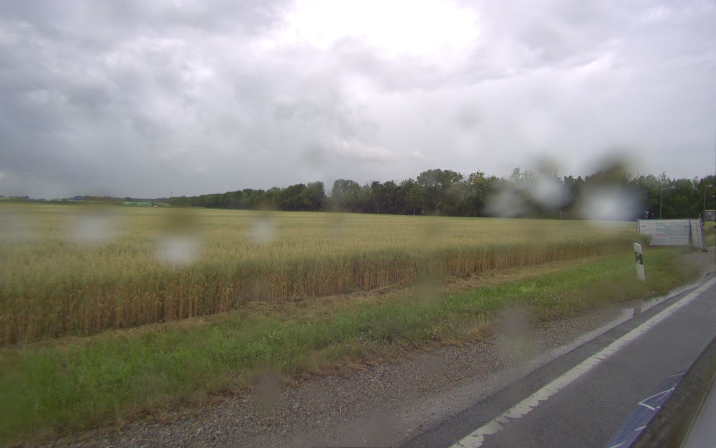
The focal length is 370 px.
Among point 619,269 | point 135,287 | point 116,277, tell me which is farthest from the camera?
point 619,269

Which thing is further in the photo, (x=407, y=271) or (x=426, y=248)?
(x=426, y=248)

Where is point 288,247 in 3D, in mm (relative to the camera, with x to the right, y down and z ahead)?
(-1567, 651, 8988)

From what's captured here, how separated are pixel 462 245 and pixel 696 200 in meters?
96.1

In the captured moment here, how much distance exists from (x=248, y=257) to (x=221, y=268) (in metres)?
0.65

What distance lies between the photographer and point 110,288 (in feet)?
19.7

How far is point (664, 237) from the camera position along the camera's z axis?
82.9ft

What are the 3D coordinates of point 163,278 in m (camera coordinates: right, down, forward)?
(-3.28, 0.98, 6.40)

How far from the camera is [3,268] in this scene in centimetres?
522

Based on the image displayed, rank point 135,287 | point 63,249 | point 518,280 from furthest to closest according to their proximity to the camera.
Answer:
point 518,280 → point 63,249 → point 135,287

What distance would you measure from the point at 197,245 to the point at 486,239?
9.75m

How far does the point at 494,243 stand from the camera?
42.2 ft

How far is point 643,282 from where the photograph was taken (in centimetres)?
816

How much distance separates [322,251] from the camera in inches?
332

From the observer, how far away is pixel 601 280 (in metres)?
8.03

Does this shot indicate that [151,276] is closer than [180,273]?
Yes

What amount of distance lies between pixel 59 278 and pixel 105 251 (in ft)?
7.81

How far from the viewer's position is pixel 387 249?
9.82 m

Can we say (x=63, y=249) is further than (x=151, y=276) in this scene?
Yes

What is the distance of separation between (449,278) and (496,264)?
3.43 meters

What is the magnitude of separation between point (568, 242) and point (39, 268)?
18.2 metres

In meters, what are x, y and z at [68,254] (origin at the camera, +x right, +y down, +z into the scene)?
(-5.22, 0.62, 6.78)

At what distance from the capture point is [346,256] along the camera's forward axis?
338 inches
